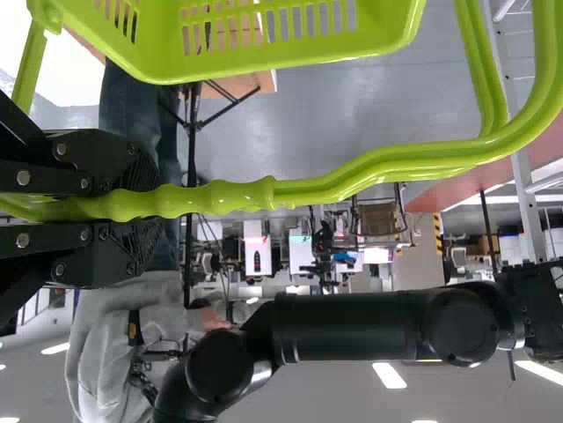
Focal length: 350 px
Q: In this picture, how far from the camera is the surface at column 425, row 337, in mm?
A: 366 mm from the camera.
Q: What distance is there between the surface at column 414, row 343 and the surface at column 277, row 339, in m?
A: I'd say 0.153 m.
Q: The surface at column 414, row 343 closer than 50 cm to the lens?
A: Yes
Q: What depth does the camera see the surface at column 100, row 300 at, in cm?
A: The camera is 119.8 cm from the surface at column 100, row 300.
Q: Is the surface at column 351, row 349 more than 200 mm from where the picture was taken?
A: Yes
